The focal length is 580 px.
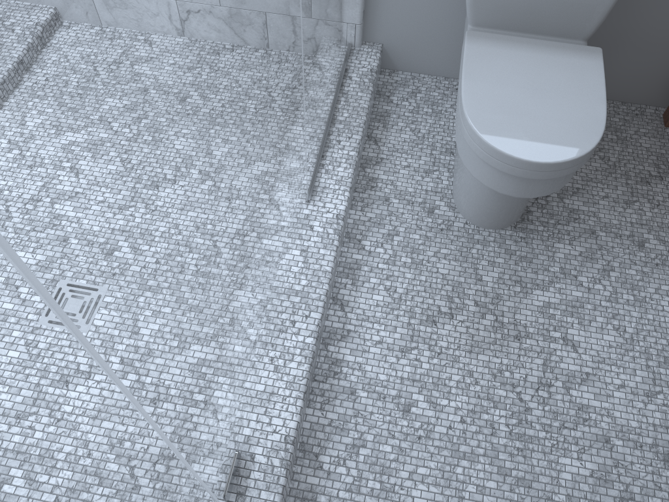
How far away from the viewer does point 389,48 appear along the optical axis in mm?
2071

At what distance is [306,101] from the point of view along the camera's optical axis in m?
2.32

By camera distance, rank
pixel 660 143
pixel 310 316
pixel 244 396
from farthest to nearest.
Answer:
pixel 660 143
pixel 244 396
pixel 310 316

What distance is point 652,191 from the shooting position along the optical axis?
6.07ft

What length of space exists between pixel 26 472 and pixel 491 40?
6.42 feet

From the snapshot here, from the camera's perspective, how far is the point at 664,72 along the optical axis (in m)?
1.95

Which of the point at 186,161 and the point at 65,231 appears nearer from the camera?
the point at 186,161

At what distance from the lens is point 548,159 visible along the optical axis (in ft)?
4.28

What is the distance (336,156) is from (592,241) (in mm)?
811

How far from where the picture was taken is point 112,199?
2.12 metres

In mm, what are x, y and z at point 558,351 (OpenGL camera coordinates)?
(597, -268, -1546)

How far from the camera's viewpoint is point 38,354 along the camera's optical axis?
2036 millimetres

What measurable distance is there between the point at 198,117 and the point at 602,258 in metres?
1.43

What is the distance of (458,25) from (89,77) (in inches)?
59.3

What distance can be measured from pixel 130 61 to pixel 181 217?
87 centimetres

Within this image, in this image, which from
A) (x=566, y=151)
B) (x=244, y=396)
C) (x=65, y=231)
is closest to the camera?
(x=566, y=151)

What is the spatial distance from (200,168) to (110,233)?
0.42 meters

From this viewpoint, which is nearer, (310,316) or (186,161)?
(310,316)

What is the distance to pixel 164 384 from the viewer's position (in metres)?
1.71

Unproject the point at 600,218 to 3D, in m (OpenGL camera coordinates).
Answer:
(0.82, 0.10, -1.79)

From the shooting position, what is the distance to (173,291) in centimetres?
181

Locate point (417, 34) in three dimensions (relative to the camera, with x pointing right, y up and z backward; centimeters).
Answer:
(29, 75, -200)
